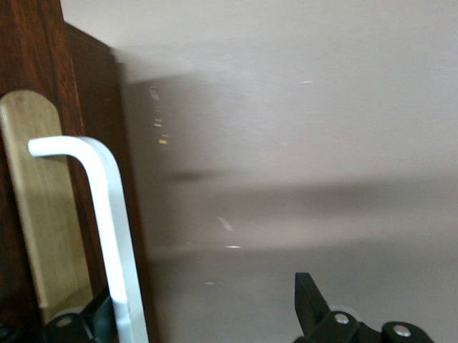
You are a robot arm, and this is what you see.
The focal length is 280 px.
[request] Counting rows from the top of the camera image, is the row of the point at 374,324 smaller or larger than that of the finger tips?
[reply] Larger.
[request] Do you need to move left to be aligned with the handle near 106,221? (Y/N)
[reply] Y.
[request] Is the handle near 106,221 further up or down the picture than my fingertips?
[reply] Up.
